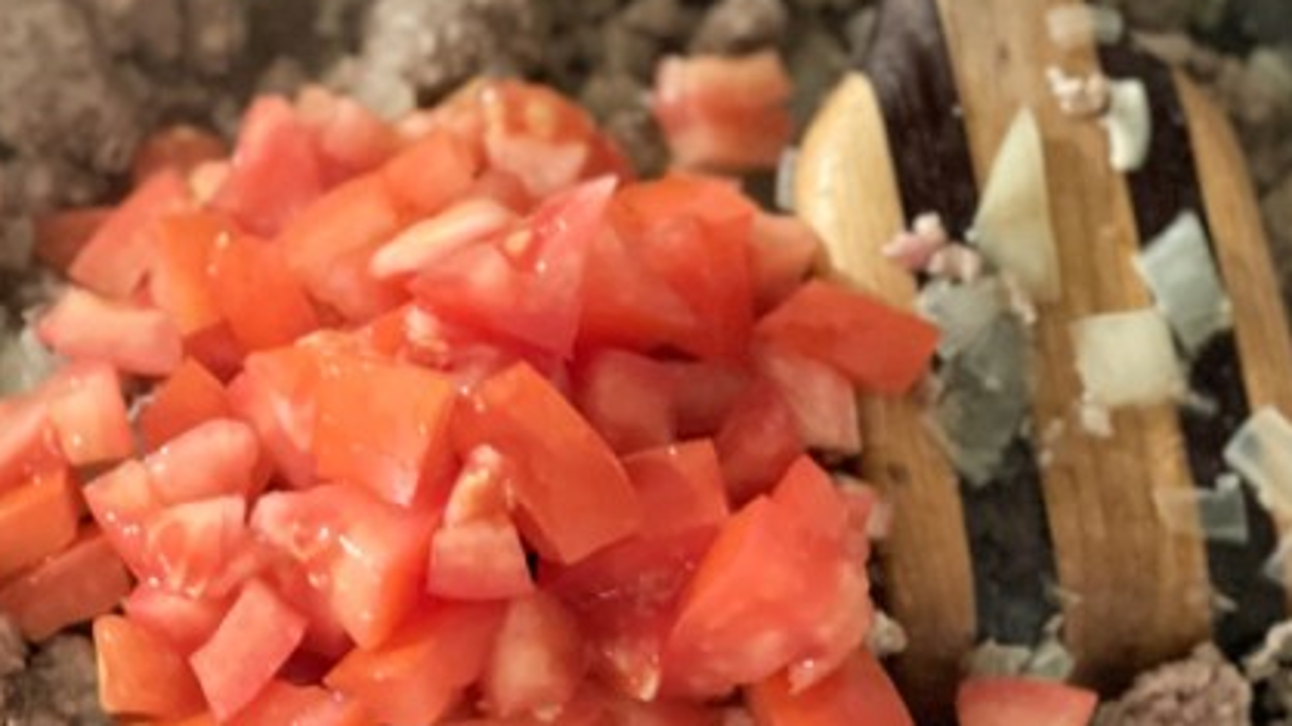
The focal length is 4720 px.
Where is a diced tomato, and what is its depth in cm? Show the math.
Pixel: (774, 588)
Endpoints: (690, 693), (845, 498)
Size in pixels = sqrt((845 - 690)^2 + (693 - 498)^2) = 249 px
Actual size ≈ 2.8 cm
Depth = focal length * actual size / size in pixels = 4720 * 2.8 / 249 = 53.1 cm
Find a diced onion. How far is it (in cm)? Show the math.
Pixel: (1018, 211)
Endpoints: (1012, 122), (1027, 291)
Size in pixels = sqrt((1027 - 1012)^2 + (291 - 122)^2) = 170 px
Actual size ≈ 2.0 cm
Depth = focal length * actual size / size in pixels = 4720 * 2.0 / 170 = 55.5 cm
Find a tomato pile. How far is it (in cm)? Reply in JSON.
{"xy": [421, 607], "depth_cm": 52.2}
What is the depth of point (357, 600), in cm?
52.0
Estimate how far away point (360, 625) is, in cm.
52.0
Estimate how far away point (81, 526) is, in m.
0.543
